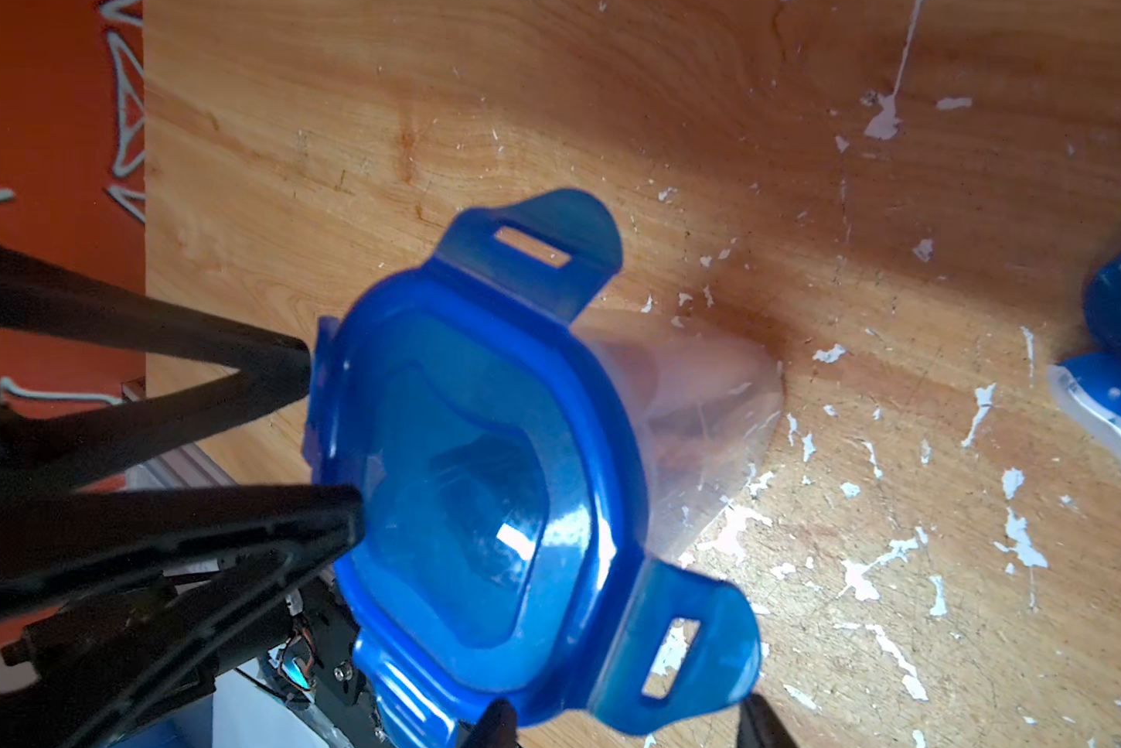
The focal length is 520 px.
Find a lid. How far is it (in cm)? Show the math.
Pixel: (507, 589)
Endpoints: (422, 265), (578, 707)
Span in pixels = sqrt((578 - 422)**2 + (707 - 265)**2) = 469 px
True span ~ 8.6 cm
Depth = focal length * true span / span in pixels = 520 * 8.6 / 469 = 9.5 cm
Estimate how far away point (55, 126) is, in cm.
42.8
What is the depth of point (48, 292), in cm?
11.3
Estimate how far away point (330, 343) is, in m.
0.121
